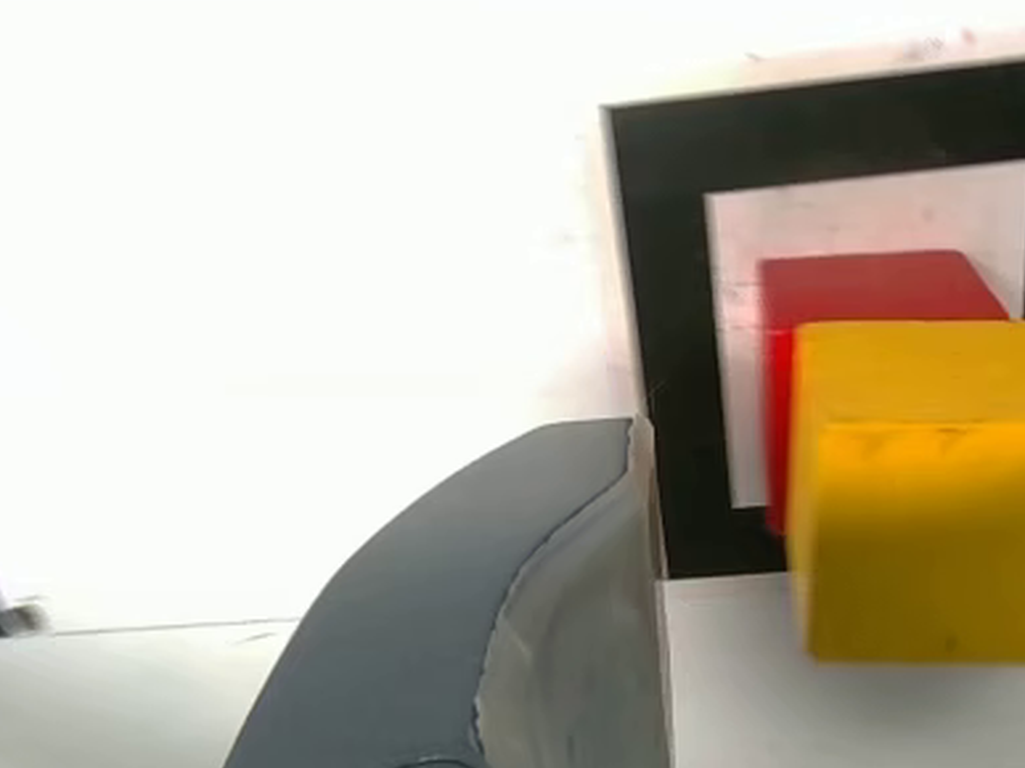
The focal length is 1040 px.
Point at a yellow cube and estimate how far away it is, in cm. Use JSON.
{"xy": [952, 443], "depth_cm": 13.7}
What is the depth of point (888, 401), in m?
0.143
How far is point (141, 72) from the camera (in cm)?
19.4
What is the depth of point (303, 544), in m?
0.246
